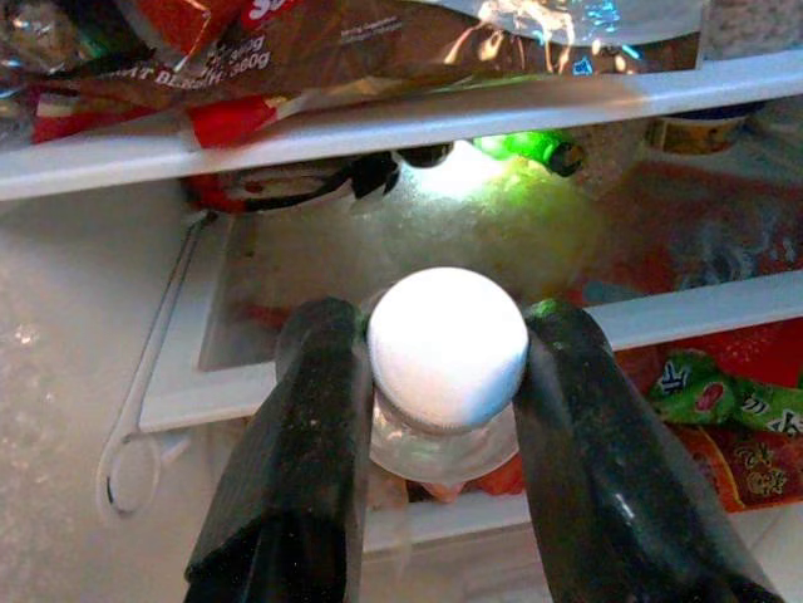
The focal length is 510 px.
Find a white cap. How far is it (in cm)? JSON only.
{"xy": [447, 332], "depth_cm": 8.9}
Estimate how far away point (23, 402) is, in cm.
20.4
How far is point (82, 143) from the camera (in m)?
0.199
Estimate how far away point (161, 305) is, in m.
0.347
